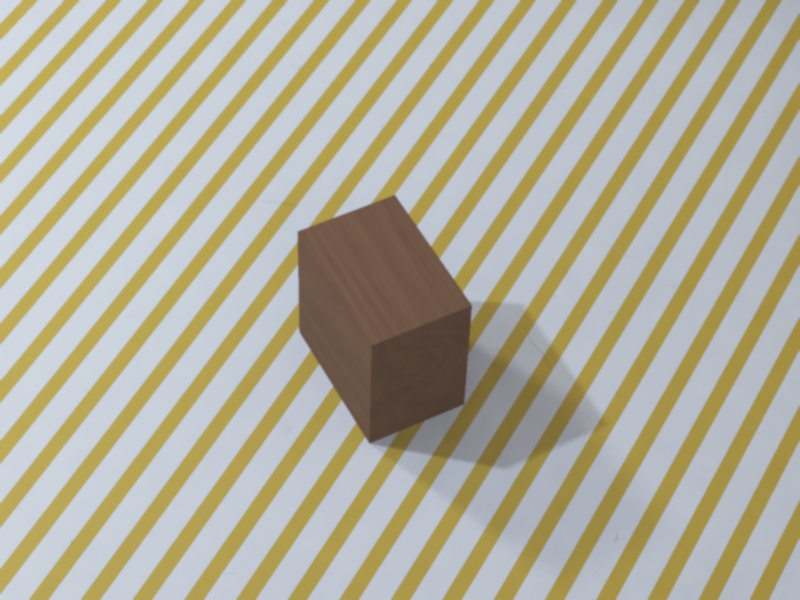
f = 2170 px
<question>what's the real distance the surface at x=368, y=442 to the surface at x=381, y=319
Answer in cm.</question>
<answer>4.3 cm.</answer>
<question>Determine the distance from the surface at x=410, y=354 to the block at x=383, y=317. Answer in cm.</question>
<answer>1.3 cm.</answer>
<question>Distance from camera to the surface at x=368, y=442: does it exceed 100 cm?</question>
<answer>No.</answer>
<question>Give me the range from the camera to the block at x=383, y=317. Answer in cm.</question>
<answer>54.9 cm.</answer>
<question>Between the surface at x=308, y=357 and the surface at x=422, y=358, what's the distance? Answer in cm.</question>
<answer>4.7 cm.</answer>
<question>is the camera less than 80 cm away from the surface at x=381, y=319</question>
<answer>Yes.</answer>
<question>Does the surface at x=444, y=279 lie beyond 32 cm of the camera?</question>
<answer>Yes.</answer>
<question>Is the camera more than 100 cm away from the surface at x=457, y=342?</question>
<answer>No.</answer>
